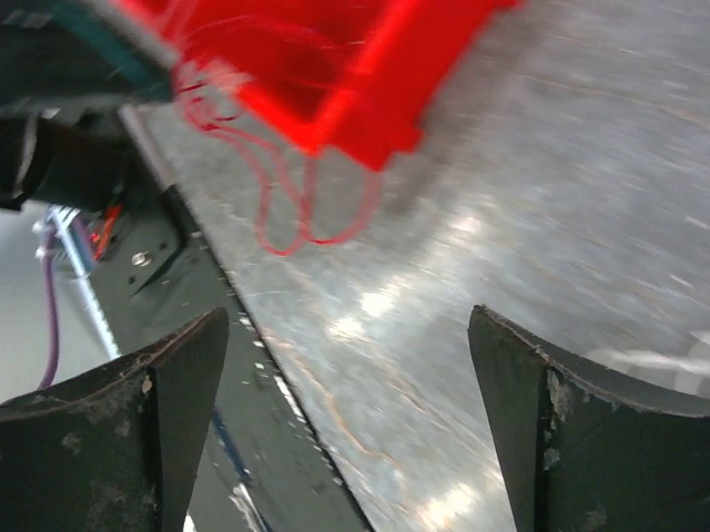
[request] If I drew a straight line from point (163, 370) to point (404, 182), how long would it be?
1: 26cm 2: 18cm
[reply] 2
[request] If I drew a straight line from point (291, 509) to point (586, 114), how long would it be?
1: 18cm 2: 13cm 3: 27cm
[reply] 3
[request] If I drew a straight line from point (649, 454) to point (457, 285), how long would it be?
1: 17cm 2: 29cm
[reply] 1
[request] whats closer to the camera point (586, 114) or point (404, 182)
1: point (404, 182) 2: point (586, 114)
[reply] 2
